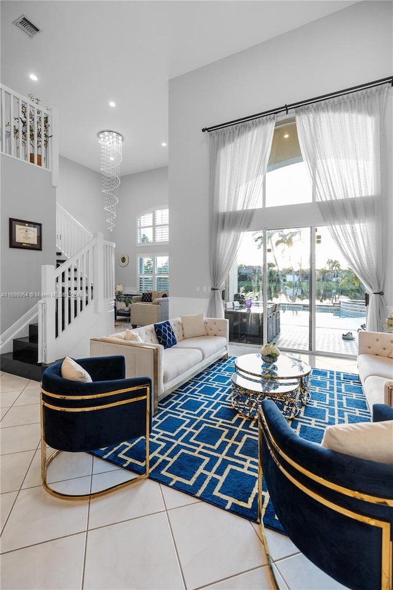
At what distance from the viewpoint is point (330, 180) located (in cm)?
472

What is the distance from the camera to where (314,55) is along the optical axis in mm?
4832

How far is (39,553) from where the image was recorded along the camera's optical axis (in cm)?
148

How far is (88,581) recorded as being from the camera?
1345 millimetres

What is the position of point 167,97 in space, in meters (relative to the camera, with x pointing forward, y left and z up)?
(6.54, 0.65, 4.49)

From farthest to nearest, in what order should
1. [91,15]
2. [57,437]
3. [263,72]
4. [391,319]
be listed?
[263,72] → [91,15] → [391,319] → [57,437]

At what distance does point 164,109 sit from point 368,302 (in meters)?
6.31

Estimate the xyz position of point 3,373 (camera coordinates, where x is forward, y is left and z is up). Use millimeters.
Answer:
(4254, 2856, -1158)

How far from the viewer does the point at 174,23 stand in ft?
15.3

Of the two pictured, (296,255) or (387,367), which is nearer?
(387,367)

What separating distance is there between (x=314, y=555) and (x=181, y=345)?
3154 millimetres

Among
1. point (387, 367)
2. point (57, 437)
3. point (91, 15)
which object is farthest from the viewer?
point (91, 15)

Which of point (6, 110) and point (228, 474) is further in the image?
point (6, 110)

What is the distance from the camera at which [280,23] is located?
15.8ft

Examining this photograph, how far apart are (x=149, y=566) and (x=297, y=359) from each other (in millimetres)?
2554

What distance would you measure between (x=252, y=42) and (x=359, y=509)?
6.80 m

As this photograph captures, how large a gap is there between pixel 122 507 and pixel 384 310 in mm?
4326

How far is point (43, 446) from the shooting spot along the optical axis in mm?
2000

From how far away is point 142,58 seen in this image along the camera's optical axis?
5.36 m

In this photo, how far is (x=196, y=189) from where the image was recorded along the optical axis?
19.5 ft

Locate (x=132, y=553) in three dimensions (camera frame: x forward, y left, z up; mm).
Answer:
(1484, 328, -1332)

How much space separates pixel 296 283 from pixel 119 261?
24.6 ft

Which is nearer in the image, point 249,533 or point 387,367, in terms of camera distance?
point 249,533
